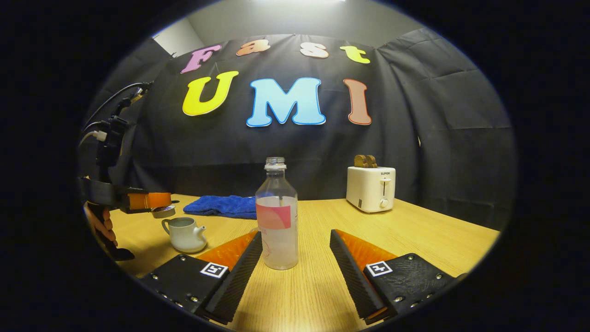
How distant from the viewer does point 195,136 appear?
0.64m

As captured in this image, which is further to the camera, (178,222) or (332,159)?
(332,159)

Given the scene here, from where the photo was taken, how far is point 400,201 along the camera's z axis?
0.50m

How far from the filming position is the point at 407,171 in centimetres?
61.3

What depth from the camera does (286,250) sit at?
17.4 cm

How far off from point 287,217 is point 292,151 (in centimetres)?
49.7

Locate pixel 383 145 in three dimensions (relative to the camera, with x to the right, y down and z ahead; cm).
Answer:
(43.7, -14.1, 63.8)

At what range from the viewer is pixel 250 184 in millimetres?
665

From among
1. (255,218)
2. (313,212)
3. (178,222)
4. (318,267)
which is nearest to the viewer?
(318,267)

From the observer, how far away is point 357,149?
0.64m

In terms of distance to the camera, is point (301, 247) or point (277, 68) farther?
point (277, 68)

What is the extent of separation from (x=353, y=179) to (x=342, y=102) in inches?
17.01

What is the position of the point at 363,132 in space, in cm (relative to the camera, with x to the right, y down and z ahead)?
(32.4, -20.3, 63.7)

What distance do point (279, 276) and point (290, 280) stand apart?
0.02 metres

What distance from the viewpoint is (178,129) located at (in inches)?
23.97

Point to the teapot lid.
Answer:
(162, 211)

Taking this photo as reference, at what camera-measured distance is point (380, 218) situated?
0.36 metres

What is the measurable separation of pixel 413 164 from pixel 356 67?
71.4cm
